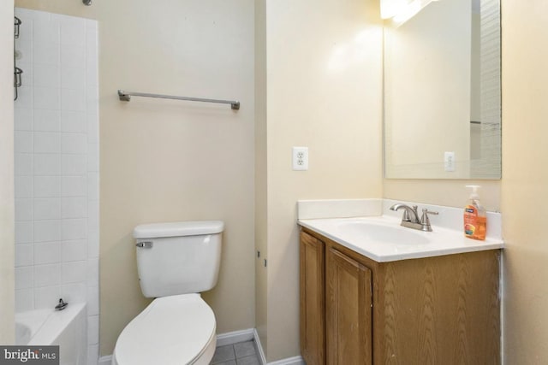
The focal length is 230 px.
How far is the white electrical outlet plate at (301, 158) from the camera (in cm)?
124.8
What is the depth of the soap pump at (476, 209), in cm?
86.8
